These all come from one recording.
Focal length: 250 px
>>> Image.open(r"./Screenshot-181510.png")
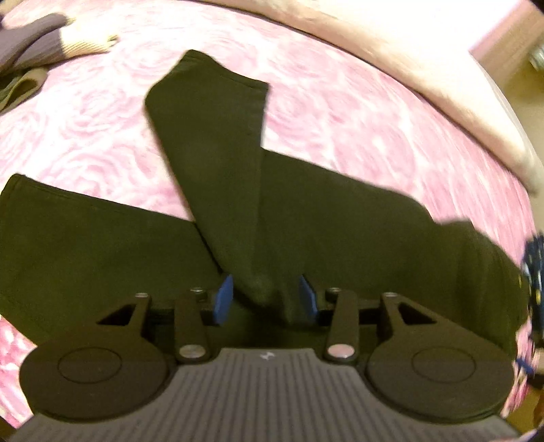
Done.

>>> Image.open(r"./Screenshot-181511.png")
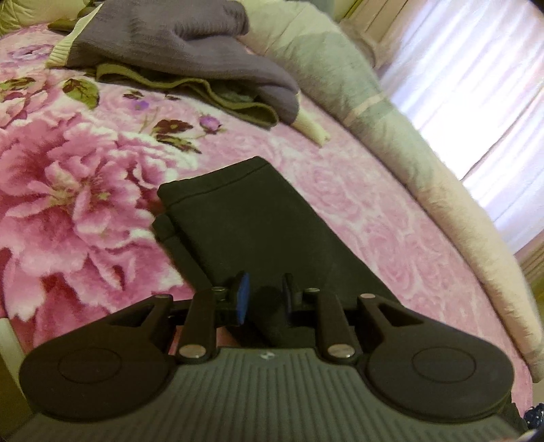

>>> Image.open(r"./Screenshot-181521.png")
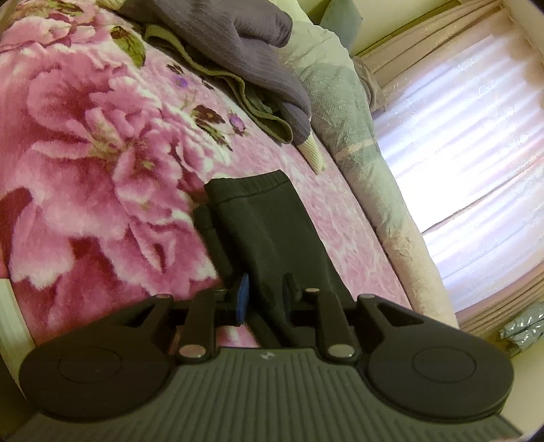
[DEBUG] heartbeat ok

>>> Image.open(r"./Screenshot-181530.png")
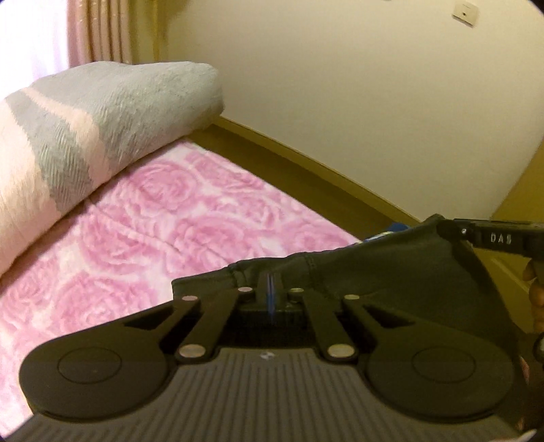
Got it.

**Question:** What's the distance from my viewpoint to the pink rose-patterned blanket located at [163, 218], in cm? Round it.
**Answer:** 32 centimetres.

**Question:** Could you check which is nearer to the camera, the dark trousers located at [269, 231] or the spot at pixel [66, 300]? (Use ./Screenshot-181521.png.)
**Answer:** The spot at pixel [66, 300].

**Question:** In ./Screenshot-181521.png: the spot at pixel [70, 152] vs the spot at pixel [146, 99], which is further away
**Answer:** The spot at pixel [146, 99].

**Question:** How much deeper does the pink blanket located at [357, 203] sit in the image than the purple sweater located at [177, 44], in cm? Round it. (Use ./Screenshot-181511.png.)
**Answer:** 12 centimetres.

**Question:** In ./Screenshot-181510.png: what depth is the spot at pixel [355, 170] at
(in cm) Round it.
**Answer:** 30 centimetres.

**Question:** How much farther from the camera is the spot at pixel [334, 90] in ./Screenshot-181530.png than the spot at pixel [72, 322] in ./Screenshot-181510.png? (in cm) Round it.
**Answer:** 88 centimetres.

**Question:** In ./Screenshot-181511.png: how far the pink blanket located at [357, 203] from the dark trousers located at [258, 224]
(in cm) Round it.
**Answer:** 24 centimetres.

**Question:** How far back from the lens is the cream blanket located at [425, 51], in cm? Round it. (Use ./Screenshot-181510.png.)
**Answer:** 41 centimetres.

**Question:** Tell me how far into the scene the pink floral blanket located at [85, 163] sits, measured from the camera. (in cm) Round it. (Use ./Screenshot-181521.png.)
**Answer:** 11 centimetres.

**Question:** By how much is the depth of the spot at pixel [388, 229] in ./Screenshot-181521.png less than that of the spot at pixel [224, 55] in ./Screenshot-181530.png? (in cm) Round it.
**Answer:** 56 centimetres.

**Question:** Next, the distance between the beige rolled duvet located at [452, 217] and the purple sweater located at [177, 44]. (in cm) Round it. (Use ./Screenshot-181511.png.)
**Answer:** 72 centimetres.

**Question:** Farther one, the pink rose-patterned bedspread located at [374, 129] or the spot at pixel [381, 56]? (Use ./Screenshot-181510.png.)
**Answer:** The spot at pixel [381, 56].

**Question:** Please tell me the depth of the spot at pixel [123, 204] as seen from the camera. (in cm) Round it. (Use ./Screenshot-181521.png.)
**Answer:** 13 centimetres.

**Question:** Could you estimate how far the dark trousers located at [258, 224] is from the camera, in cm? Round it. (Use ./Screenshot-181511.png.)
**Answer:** 20 centimetres.

